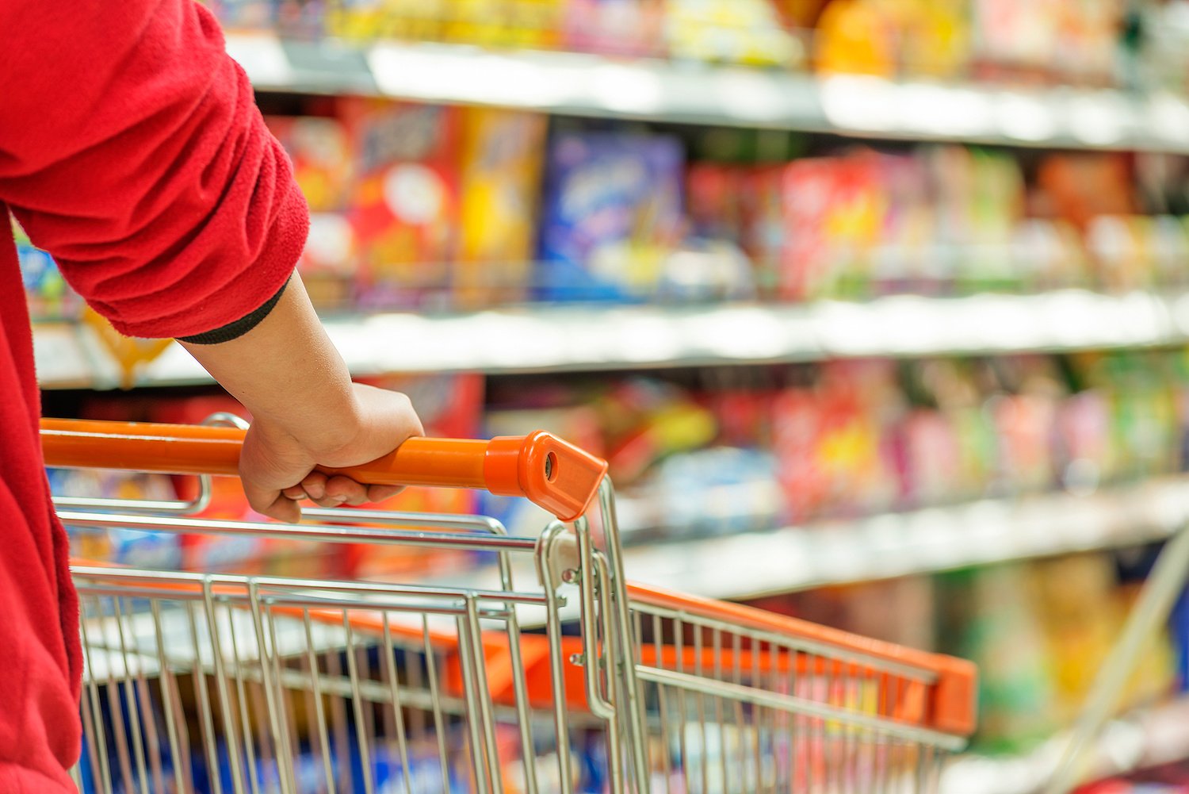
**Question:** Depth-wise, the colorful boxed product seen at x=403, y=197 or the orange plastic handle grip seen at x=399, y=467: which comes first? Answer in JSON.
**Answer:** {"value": "orange plastic handle grip"}

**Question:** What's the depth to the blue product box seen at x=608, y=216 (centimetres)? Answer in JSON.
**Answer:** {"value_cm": 231}

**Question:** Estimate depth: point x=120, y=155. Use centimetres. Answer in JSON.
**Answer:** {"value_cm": 115}

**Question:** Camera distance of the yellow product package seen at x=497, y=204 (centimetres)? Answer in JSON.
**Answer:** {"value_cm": 222}

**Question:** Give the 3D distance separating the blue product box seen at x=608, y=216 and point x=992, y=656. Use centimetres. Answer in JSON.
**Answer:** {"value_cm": 101}

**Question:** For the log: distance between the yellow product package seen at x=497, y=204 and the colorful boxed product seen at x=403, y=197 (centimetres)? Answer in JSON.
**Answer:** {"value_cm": 14}

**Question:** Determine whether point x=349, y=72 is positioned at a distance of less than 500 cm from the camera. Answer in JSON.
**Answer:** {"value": true}

